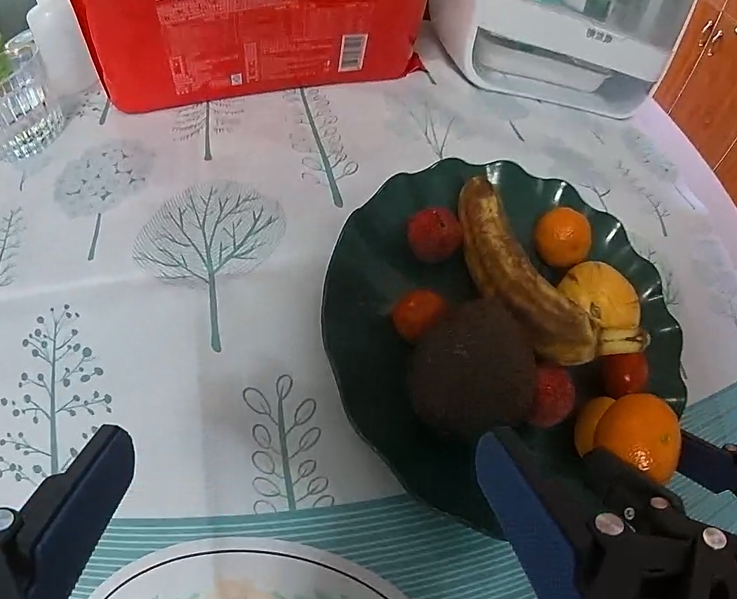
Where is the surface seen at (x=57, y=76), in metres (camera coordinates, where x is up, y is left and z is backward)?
(0.226, 0.293, -0.299)

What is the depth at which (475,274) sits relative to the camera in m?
0.241

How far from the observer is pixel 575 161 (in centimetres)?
35.6

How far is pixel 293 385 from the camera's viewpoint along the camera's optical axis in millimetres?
220

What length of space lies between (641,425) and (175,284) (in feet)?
0.837

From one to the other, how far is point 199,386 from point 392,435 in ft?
0.338

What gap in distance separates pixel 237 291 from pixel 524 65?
35.5 centimetres

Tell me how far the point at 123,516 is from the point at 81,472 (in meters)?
0.129

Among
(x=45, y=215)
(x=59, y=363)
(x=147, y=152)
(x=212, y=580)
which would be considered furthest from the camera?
(x=147, y=152)

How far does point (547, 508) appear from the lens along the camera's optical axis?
0.077 m

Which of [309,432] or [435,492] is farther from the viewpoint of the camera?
[309,432]

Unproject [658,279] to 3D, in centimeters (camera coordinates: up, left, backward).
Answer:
(1.5, -21.2, -26.2)

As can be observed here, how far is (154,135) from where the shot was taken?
0.304m

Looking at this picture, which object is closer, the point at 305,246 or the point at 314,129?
the point at 305,246

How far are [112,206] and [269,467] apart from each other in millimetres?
211

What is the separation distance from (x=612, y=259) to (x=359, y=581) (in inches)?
10.30

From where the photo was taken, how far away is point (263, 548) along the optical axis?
6.94 inches

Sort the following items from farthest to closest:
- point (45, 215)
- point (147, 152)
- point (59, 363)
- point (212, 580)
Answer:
1. point (147, 152)
2. point (45, 215)
3. point (59, 363)
4. point (212, 580)

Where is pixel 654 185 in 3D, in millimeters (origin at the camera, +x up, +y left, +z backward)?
(118, -304, -367)

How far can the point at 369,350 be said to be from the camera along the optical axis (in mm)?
217

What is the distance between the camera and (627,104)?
40.4 centimetres

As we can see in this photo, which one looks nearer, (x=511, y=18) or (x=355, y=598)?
(x=355, y=598)

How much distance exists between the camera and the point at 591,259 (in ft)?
0.922
